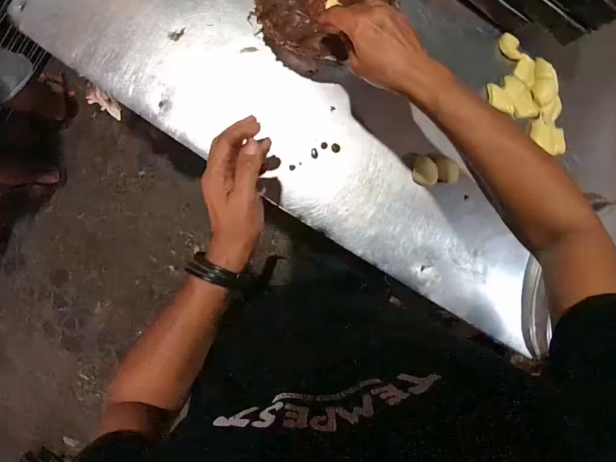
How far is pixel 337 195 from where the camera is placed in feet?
1.585

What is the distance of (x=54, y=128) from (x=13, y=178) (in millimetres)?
255

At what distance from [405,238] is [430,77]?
247 millimetres

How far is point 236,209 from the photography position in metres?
0.334

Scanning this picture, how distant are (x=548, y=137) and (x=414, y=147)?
233 mm

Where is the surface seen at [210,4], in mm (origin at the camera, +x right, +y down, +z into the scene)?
(-140, -319, 447)

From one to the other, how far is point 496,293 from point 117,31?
691mm

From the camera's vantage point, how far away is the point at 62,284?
1.175m

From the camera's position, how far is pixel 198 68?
45.6cm

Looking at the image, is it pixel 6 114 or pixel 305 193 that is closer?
pixel 305 193

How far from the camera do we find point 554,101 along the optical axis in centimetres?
47.6

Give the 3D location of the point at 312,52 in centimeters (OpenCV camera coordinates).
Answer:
(0.6, -21.3, 41.1)

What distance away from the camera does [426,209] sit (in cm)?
49.2

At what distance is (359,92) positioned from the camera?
1.539 feet

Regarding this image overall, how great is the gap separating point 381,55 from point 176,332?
31.6cm

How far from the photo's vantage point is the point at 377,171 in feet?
1.584

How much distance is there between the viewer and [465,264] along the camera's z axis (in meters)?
0.507

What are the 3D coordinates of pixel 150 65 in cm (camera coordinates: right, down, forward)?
(-22.1, -22.5, 44.9)

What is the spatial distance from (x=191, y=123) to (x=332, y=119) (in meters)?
0.186
